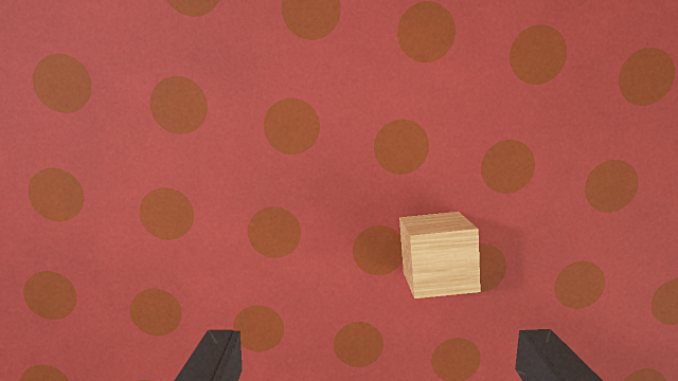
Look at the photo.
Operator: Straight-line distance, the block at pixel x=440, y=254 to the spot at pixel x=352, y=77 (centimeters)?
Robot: 8.5
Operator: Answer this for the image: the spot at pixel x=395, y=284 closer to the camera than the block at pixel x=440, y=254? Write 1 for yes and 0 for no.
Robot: 0
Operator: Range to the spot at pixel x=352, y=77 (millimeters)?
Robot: 191
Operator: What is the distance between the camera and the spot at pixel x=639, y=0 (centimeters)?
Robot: 18.7
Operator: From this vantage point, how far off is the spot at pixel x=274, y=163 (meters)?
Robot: 0.198
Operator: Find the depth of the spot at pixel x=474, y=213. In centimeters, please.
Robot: 20.5
